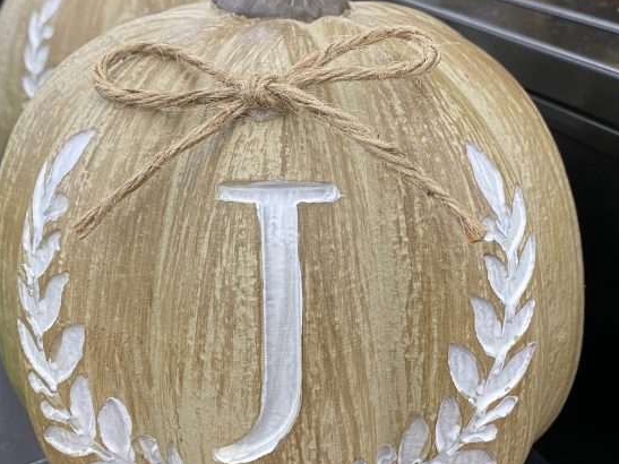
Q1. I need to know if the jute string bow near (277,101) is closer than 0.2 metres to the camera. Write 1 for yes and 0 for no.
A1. 0

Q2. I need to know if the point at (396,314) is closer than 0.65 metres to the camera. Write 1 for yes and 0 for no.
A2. 1

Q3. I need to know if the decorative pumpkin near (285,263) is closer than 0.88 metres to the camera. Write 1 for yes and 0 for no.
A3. 1

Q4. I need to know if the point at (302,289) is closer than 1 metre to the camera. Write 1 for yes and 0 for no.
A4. 1

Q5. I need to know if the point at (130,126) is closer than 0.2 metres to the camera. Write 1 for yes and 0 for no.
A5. 0

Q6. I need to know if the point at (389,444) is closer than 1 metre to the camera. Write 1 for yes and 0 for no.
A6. 1

